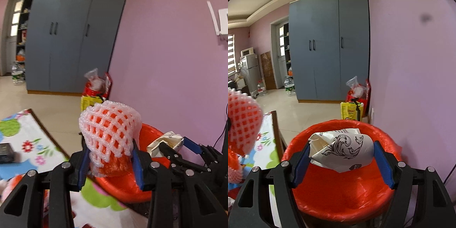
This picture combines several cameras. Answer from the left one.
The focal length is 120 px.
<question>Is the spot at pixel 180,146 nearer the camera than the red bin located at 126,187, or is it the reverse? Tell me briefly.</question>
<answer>It's the spot at pixel 180,146.</answer>
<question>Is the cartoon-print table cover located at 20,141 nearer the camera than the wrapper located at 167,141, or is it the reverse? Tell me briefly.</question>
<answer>It's the wrapper.</answer>
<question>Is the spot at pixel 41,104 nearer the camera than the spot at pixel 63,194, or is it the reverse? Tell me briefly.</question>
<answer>It's the spot at pixel 63,194.</answer>
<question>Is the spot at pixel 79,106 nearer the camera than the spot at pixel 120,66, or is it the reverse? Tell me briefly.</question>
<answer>It's the spot at pixel 120,66.</answer>
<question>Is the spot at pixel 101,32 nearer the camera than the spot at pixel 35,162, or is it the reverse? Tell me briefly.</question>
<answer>It's the spot at pixel 35,162.</answer>
